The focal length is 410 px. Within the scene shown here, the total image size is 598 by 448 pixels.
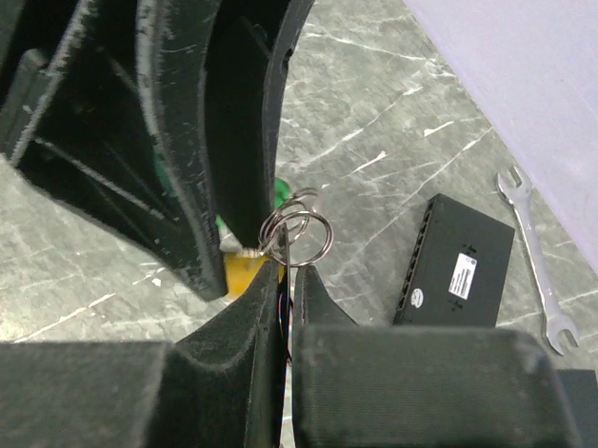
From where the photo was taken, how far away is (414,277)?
0.422 metres

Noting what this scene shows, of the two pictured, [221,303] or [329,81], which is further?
[329,81]

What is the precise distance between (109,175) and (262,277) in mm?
57

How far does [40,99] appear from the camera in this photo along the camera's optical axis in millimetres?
108

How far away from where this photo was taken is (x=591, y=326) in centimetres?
47.2

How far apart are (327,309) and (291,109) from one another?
1.345ft

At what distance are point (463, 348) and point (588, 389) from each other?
514 mm

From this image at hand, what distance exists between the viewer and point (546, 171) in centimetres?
50.2

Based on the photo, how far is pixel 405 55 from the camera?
53.5cm

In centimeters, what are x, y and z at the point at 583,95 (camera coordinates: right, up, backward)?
(29.7, 13.4, -41.9)

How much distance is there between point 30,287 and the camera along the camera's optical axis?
1.223 feet

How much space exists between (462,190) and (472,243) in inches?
3.05

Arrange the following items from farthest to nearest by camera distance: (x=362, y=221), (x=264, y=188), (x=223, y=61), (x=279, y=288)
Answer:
(x=362, y=221) → (x=264, y=188) → (x=223, y=61) → (x=279, y=288)

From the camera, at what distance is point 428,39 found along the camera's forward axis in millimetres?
551

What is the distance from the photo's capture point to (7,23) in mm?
101

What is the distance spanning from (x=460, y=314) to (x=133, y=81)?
396mm

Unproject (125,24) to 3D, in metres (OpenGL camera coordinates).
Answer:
(-0.040, 0.046, -0.095)

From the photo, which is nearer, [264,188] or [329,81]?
[264,188]

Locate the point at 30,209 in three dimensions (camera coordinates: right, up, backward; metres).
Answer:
(-0.252, 0.013, -0.392)

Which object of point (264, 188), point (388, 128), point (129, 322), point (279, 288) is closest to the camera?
point (279, 288)

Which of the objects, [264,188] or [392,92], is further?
[392,92]

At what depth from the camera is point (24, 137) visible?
0.119 m

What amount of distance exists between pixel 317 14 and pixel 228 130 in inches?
17.43
